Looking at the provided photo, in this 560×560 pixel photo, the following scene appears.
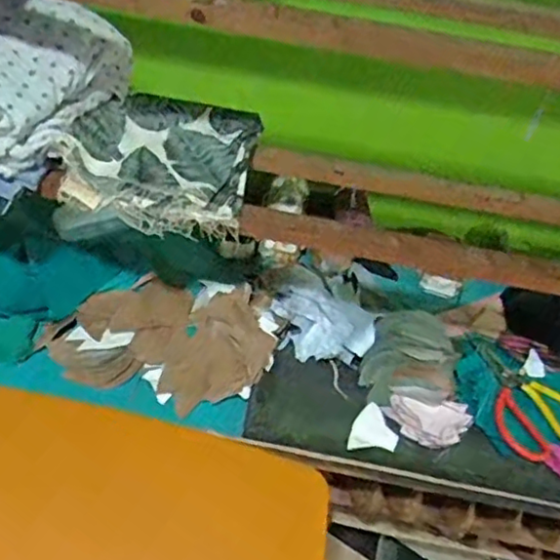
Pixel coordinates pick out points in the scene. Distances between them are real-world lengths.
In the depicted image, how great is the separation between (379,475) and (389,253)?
30.3 centimetres

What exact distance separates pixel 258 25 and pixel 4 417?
0.527 meters

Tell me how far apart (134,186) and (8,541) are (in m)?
0.447

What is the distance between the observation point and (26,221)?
1.037 metres

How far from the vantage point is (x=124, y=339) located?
0.897 metres

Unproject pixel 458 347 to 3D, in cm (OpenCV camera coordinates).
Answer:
(26.1, 10.0, 95.3)

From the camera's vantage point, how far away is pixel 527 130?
103.0 centimetres

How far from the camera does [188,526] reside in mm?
775

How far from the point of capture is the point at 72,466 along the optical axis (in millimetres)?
763

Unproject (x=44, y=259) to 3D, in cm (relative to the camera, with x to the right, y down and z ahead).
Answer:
(-37.4, -3.3, 99.4)

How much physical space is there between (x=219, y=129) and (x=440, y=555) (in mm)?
1017

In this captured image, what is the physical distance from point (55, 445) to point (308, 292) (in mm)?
426

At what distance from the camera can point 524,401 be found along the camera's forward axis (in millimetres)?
904

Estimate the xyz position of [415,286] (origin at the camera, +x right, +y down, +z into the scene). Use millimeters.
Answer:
(226, 11, 1084)

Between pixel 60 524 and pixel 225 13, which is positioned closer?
pixel 225 13

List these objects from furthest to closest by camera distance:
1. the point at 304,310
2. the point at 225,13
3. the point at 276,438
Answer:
the point at 304,310 → the point at 276,438 → the point at 225,13

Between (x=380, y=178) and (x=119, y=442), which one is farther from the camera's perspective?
(x=380, y=178)

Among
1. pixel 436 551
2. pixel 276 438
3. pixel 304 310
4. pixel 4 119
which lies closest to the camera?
pixel 4 119

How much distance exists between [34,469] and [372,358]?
46.7 centimetres

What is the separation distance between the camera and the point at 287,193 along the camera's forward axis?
3.501 feet

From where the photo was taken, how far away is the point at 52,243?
1.023 meters

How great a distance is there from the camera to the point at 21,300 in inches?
36.41

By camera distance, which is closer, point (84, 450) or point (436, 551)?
point (84, 450)
